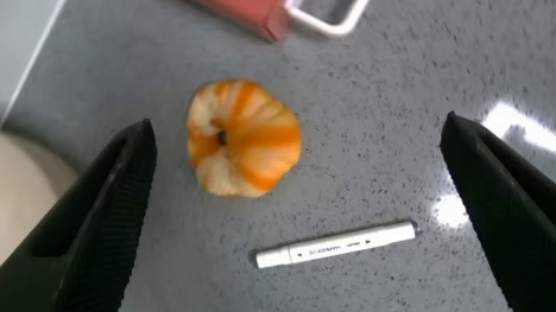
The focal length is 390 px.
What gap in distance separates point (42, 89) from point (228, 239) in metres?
0.25

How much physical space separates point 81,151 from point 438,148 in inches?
13.77

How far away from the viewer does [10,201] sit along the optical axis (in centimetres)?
37.6

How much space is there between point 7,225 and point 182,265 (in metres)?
0.18

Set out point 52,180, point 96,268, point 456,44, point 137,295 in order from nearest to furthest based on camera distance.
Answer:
1. point 96,268
2. point 52,180
3. point 456,44
4. point 137,295

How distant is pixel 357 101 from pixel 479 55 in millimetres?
109

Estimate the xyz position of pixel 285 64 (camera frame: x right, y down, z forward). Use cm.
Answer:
(0.7, -8.5, 35.3)

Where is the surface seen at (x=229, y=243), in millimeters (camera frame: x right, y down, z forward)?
(-47, 85, 374)

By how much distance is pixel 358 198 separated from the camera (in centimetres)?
35.3

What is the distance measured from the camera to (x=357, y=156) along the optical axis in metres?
0.35

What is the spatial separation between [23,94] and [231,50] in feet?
0.77

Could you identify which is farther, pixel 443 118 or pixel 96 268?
pixel 443 118

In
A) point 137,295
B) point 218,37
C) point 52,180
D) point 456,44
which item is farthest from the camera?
point 137,295

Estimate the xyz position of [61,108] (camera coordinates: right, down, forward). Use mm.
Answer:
(-228, -50, 394)

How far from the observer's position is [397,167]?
34.6cm

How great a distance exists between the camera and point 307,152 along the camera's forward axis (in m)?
0.36

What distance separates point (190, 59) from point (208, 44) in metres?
0.02

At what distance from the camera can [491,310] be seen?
1.127 ft

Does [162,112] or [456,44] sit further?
[162,112]

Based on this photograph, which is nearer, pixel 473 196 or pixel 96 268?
pixel 96 268

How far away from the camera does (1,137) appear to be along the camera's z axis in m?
0.30

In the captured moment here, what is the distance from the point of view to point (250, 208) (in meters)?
0.37

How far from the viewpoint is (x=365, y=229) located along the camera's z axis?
1.143 feet
